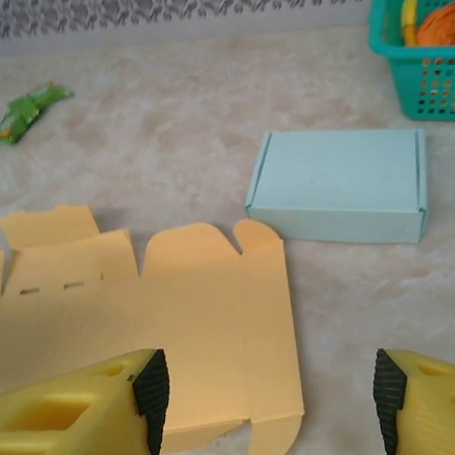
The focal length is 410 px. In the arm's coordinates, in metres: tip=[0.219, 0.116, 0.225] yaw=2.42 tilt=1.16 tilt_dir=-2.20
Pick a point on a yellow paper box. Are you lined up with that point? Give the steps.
Yellow paper box: at (76, 306)
Where the gripper would land, going straight down: below the image
Gap right in the image ≈ -0.227 m
Gap up in the image ≈ 0.149 m
Image right, in the arm's axes = (cos(yaw), sin(yaw)) = (cos(2.42), sin(2.42)) = (-0.751, 0.661)
Image up, in the arm's axes = (-sin(yaw), cos(yaw)) = (-0.661, -0.751)
Move = gap right · image right + gap up · image up = -0.227 · (-0.751, 0.661) + 0.149 · (-0.661, -0.751) = (0.072, -0.262) m
Goal = tip + move = (0.219, 0.116) + (0.072, -0.262) = (0.291, -0.146) m
Distance to move = √(0.072² + (-0.262)²) = 0.272 m
Lined up (within 0.02 m)? 0.272 ≥ 0.02, so no
